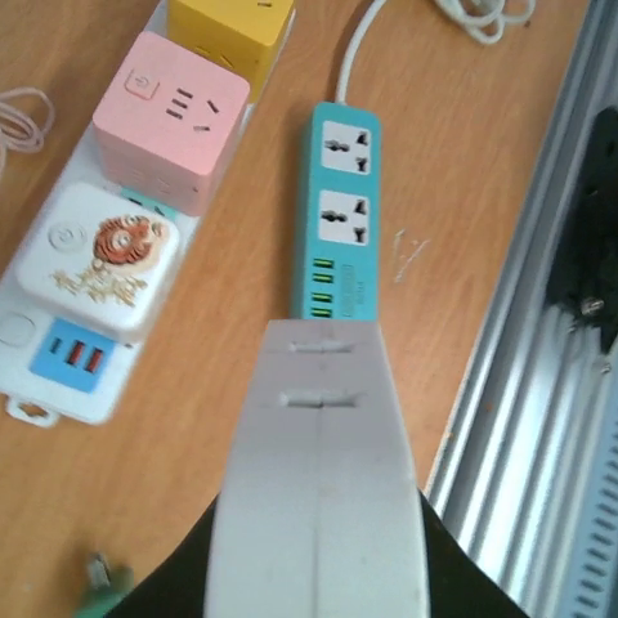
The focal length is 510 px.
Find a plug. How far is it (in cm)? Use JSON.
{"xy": [169, 115], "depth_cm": 23.9}
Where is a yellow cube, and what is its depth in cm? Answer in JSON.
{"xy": [234, 32], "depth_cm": 25.9}
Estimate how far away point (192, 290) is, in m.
0.316
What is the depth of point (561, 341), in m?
0.391
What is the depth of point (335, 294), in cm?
31.1
